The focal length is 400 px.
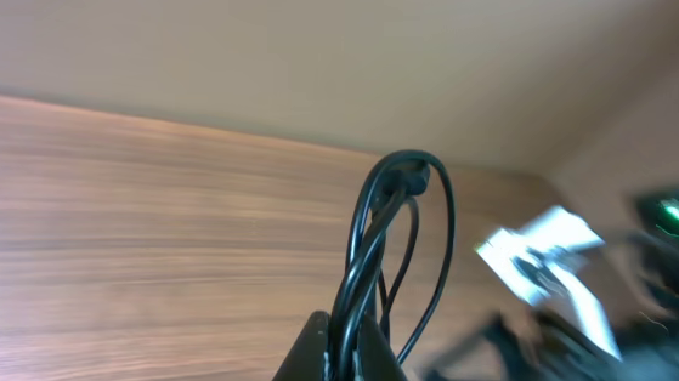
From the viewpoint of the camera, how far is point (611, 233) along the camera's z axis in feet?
2.867

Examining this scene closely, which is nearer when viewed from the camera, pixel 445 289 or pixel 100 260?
pixel 100 260

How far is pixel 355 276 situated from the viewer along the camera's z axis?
97 millimetres

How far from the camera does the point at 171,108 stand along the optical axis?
0.615 metres

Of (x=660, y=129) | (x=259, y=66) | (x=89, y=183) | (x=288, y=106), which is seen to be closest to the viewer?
(x=89, y=183)

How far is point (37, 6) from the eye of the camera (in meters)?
0.470

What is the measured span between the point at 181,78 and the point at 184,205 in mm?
193

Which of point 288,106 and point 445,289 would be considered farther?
point 288,106

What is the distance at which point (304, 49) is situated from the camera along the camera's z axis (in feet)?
1.914

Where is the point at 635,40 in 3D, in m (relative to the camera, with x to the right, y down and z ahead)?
(0.536, -0.271, 0.699)

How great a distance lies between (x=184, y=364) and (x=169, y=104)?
387mm

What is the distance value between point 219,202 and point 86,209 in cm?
15.7

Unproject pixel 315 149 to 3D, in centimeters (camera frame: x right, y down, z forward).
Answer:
(-4.4, -7.3, 71.3)

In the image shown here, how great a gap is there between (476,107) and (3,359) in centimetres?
75.4

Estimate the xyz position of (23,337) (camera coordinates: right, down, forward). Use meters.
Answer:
(-0.292, 0.137, 0.364)

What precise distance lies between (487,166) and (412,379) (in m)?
0.562

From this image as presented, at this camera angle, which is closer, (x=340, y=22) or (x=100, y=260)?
(x=100, y=260)

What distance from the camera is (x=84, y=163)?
511mm

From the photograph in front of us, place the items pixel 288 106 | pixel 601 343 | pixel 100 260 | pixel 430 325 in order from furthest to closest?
pixel 288 106
pixel 430 325
pixel 100 260
pixel 601 343

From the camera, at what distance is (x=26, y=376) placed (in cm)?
34.6

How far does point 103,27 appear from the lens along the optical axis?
50.3 cm

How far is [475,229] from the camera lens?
2.422ft

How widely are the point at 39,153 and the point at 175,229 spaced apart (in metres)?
0.195
